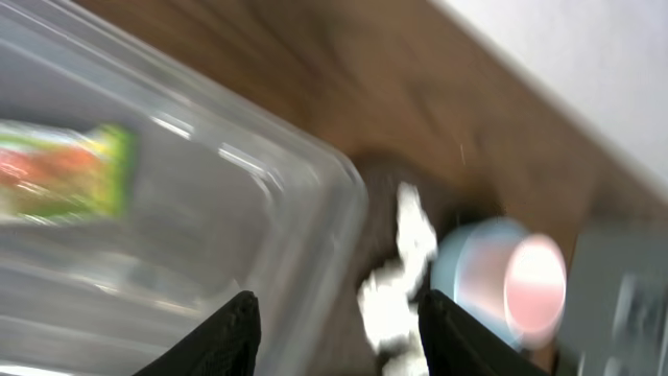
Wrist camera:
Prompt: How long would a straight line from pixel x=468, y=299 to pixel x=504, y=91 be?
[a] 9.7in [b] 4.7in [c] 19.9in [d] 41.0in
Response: [a]

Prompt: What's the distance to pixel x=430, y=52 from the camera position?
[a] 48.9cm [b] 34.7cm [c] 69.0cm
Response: [b]

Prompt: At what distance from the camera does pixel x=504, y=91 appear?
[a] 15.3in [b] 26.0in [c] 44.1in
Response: [a]

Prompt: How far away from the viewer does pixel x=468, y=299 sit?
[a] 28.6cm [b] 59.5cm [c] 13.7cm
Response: [a]

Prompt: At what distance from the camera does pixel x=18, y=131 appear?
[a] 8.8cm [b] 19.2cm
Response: [b]

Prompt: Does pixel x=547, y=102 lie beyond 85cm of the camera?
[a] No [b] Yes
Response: [a]

